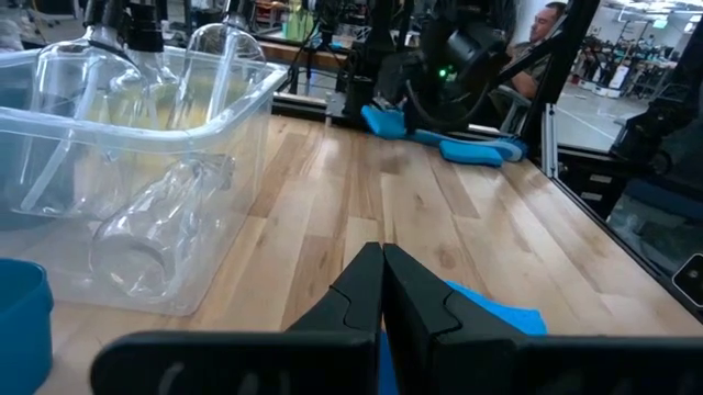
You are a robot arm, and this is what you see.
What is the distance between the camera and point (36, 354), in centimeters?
20.3
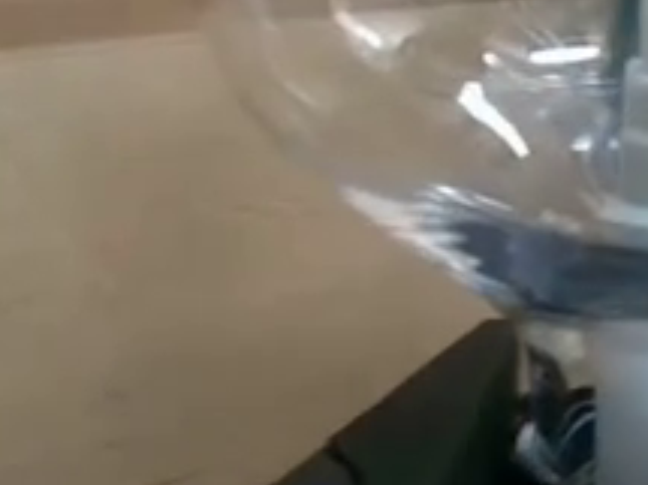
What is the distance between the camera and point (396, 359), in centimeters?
13.8
